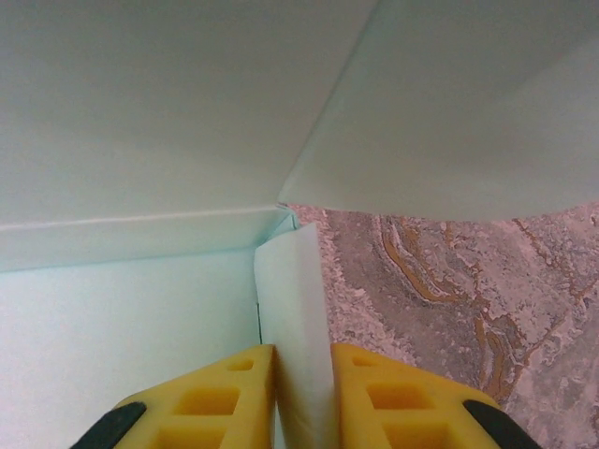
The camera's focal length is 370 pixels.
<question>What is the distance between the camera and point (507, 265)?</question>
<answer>0.134 m from the camera.</answer>
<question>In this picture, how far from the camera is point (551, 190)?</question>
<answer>Somewhere near 0.145 m.</answer>
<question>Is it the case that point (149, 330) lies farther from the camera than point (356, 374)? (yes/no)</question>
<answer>Yes.</answer>
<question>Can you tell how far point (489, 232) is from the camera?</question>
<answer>0.133 m, roughly.</answer>
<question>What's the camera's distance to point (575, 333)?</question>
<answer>About 0.137 m from the camera.</answer>
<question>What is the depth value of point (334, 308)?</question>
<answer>0.114 m or so.</answer>
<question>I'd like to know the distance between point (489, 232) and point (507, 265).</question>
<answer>I'd say 0.014 m.</answer>
